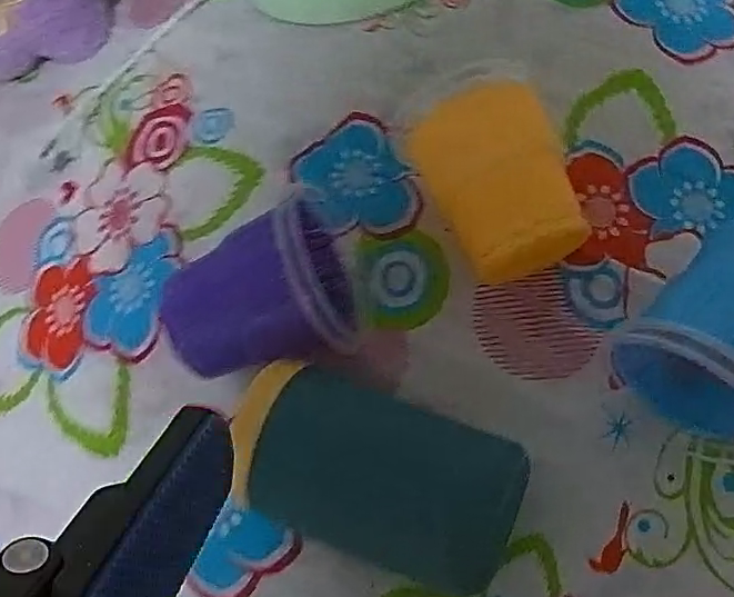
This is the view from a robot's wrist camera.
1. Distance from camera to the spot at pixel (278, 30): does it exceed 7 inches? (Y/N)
Y
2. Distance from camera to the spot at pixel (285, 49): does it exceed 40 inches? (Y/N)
N
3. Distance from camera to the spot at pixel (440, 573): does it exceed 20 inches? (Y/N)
N
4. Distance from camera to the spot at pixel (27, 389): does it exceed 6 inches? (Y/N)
Y
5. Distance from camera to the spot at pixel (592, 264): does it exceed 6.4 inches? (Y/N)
Y
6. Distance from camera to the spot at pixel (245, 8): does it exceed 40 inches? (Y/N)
N
